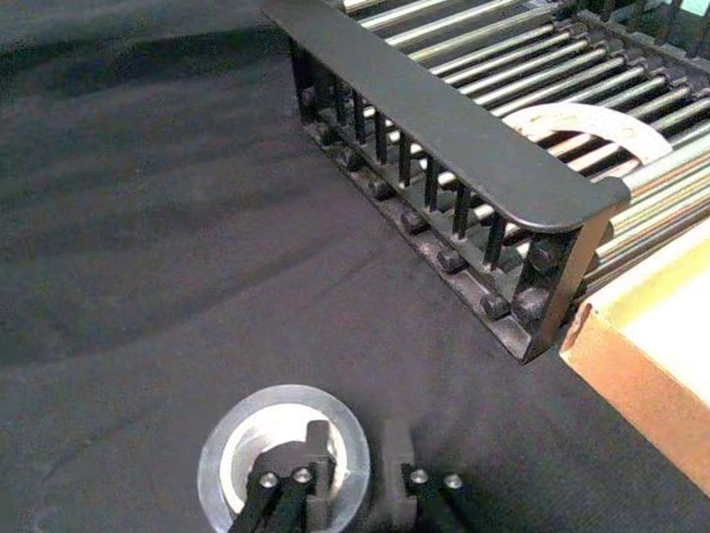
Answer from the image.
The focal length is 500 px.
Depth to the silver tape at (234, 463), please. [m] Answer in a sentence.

The z-distance from the camera to the silver tape at (234, 463) is 0.172 m.

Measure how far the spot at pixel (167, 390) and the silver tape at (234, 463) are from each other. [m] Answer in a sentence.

The 3D distance between the spot at pixel (167, 390) and the silver tape at (234, 463) comes to 0.061 m.

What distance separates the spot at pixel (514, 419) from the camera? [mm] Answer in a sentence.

The depth of the spot at pixel (514, 419) is 194 mm.

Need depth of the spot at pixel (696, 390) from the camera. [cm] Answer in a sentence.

The depth of the spot at pixel (696, 390) is 16.0 cm.

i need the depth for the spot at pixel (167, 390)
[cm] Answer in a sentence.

The distance from the camera to the spot at pixel (167, 390) is 21.5 cm.

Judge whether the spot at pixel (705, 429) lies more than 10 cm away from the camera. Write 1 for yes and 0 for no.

1

